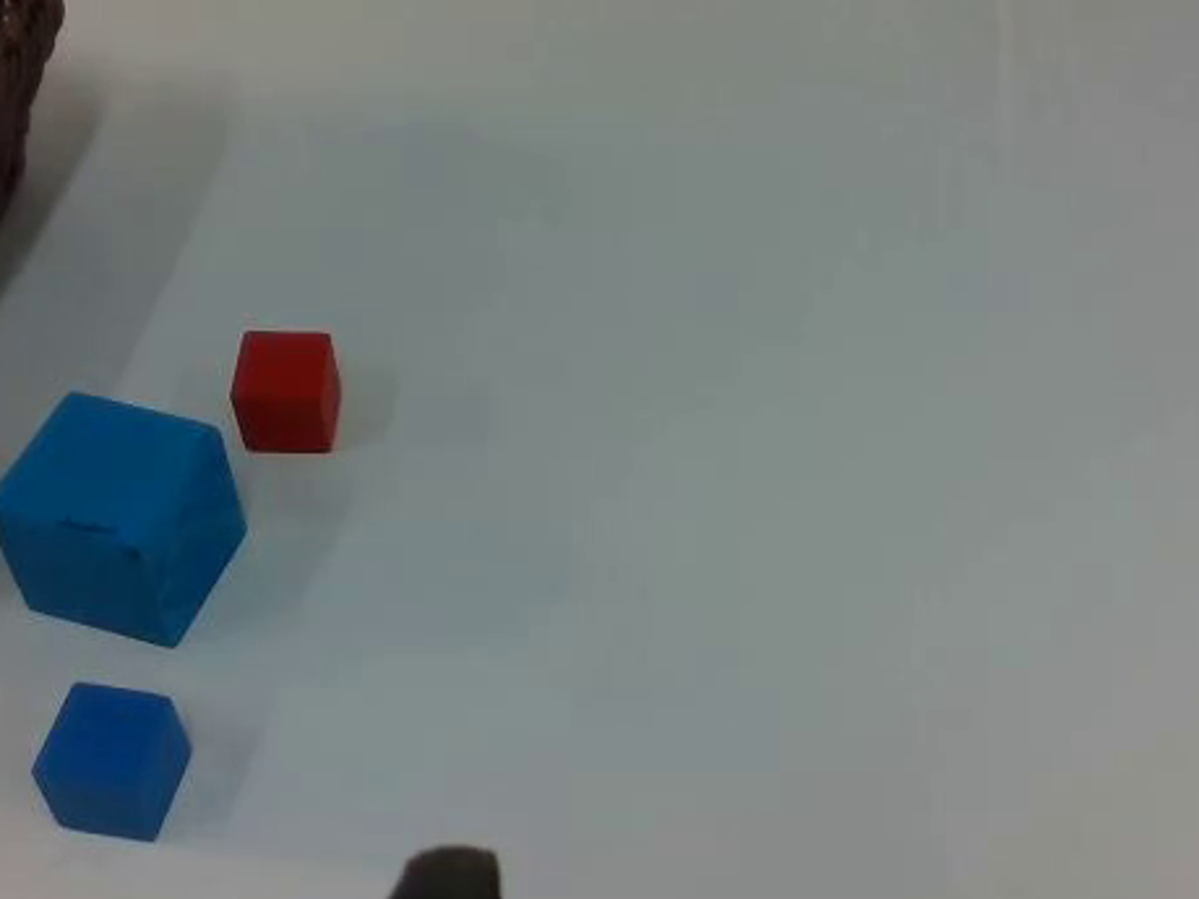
With the gripper opened to 3 inches, will the small blue block @ x=110, y=764 fit between the fingers? Answer yes or no. -> yes
what depth is the small blue block @ x=110, y=764 at -> I'd estimate 16.8 inches.
